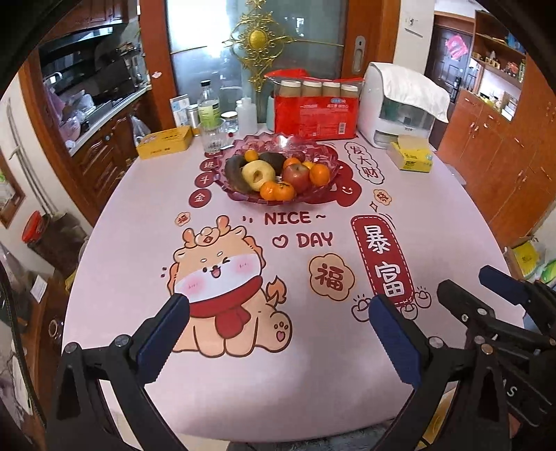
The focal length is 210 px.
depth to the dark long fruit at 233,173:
41.9cm
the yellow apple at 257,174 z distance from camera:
43.1cm
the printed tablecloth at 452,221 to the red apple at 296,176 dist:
44.4cm
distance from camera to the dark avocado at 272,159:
46.9cm
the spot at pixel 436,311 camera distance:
30.0cm
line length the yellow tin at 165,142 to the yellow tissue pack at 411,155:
76.3cm
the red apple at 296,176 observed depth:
41.8cm
